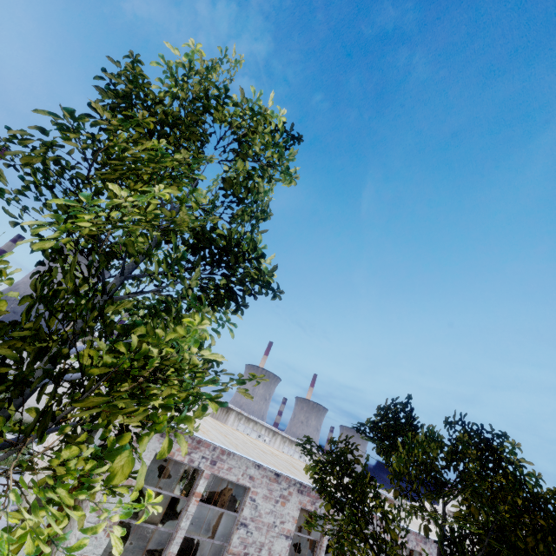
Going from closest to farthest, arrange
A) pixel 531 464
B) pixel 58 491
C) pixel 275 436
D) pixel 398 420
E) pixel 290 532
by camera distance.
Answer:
pixel 58 491 → pixel 531 464 → pixel 398 420 → pixel 290 532 → pixel 275 436

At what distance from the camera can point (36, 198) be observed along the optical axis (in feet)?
12.3

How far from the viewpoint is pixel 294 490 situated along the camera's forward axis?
34.2 feet

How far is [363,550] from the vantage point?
7117mm

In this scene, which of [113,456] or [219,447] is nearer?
[113,456]

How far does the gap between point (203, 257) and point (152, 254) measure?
0.91 m

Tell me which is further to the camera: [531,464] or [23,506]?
[23,506]

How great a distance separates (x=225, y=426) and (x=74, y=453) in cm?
1271

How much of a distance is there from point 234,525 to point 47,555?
9.16m

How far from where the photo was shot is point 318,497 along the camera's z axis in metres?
11.1

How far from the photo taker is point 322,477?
6.93 metres

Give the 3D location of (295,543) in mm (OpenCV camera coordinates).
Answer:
(1307, 19482, 20406)

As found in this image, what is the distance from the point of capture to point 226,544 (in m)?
8.66

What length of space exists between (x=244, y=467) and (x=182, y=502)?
1299 centimetres

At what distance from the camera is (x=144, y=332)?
199 inches

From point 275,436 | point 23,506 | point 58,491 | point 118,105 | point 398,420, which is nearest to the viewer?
point 58,491

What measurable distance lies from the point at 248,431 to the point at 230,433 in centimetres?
4419

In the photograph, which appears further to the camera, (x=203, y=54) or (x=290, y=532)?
(x=290, y=532)

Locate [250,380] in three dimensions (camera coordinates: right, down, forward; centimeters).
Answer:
(-22, 81, 221)

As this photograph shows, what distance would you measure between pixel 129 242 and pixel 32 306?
2736mm

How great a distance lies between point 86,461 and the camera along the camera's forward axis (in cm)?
311

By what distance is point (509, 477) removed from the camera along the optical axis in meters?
6.11

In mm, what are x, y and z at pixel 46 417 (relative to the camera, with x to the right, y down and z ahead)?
(-1524, 918, 1830)
